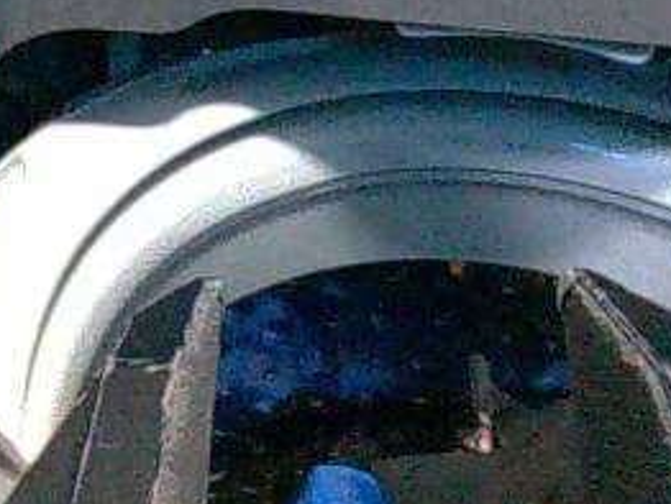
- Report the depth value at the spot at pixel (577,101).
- Looking through the camera, the spot at pixel (577,101) is about 0.453 m away.
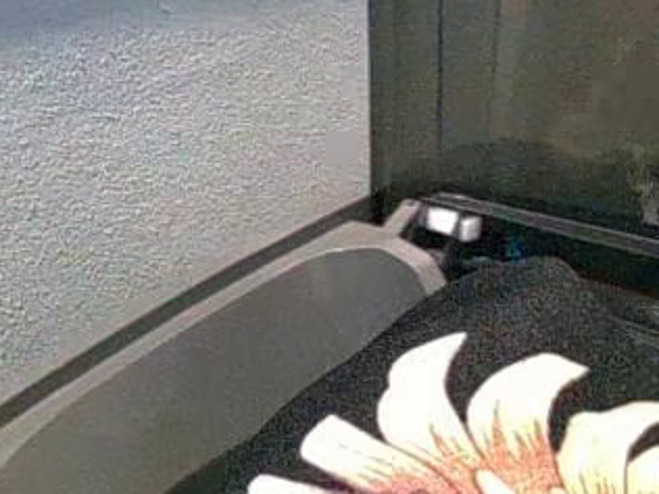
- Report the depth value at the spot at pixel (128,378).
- Looking through the camera, the spot at pixel (128,378) is about 0.328 m away.
